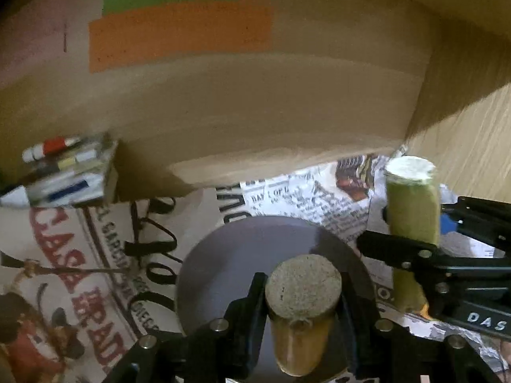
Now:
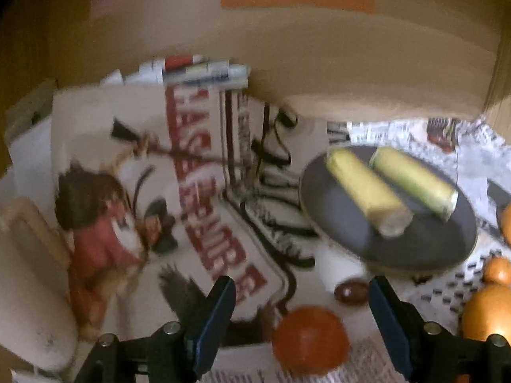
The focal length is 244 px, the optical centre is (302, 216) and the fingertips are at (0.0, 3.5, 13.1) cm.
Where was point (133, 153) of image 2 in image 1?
[24, 274]
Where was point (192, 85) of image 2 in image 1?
[54, 202]
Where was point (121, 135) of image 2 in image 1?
[9, 264]
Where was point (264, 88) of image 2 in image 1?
[146, 159]
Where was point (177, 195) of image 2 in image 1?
[71, 305]
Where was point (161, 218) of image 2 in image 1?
[64, 328]
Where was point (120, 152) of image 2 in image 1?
[15, 275]
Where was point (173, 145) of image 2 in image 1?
[53, 264]
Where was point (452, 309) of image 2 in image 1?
out of view
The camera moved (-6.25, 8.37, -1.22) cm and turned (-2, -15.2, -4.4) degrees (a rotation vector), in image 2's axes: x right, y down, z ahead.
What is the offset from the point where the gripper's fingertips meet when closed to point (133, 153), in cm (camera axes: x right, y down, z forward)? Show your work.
Match in image 1: (24, 274)
Lens distortion: too large to triangulate
Depth by eye ≈ 16.9 cm
Right of the camera ≈ -14.7 cm
Down from the camera ≈ -5.5 cm
Offset = (right, down, depth) - fingertips = (-14.7, -5.5, 16.9) - (0.0, 3.5, 13.1) = (-14.7, -9.0, 3.8) cm
Would closing now pinch that exact spot? no
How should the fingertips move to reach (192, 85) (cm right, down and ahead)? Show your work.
Match in image 1: (54, 202)
Lens distortion: too large to triangulate
Depth by eye ≈ 16.8 cm
Right of the camera ≈ -9.2 cm
Down from the camera ≈ -11.0 cm
Offset = (right, down, depth) - fingertips = (-9.2, -11.0, 16.8) - (0.0, 3.5, 13.1) = (-9.2, -14.5, 3.7) cm
Would closing now pinch that exact spot? no
